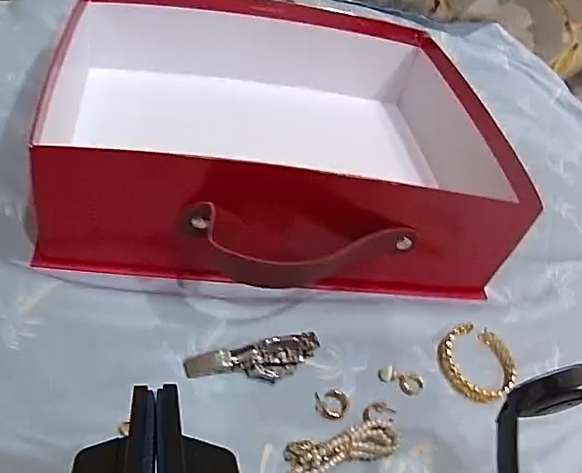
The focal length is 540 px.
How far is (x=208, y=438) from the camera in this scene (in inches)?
10.39

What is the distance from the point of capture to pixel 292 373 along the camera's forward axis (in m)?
0.31

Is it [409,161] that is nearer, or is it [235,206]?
[235,206]

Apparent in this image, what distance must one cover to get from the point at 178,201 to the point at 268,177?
0.169 feet

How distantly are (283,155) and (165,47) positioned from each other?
0.15 metres

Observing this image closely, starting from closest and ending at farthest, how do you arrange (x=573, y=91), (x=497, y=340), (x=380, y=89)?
(x=497, y=340), (x=380, y=89), (x=573, y=91)

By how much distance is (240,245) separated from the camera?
1.058ft

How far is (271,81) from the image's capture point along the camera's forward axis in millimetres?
517

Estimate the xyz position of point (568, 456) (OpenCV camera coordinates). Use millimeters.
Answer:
(202, 144, 319)

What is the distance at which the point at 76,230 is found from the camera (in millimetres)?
297

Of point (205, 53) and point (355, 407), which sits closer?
point (355, 407)

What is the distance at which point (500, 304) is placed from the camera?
40.2 centimetres

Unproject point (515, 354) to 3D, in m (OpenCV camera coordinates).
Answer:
(0.170, 0.082, 0.369)

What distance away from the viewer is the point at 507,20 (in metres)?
0.68

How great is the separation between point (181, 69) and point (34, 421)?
360 millimetres

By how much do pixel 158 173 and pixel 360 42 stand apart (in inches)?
12.12

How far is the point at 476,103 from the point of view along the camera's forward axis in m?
0.43

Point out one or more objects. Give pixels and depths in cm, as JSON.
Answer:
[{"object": "empty red box", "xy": [270, 182], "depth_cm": 29.2}]
